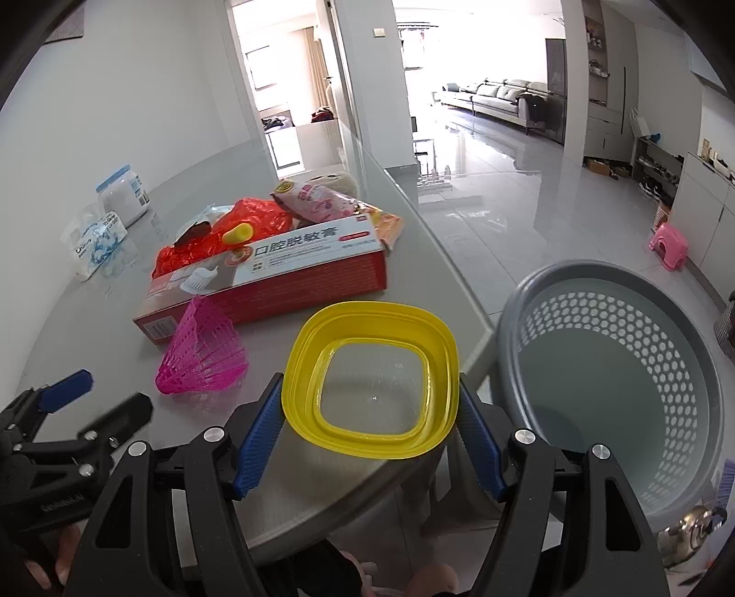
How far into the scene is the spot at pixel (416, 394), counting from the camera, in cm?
It's roughly 14.2 cm from the lens.
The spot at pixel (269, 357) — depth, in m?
Its depth is about 0.173 m.
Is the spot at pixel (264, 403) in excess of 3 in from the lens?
Yep
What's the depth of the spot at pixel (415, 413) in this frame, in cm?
Close to 13.6 cm.
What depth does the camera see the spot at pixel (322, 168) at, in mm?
Estimated at 419 mm.
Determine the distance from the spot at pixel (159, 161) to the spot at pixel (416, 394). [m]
roughly 1.525 m
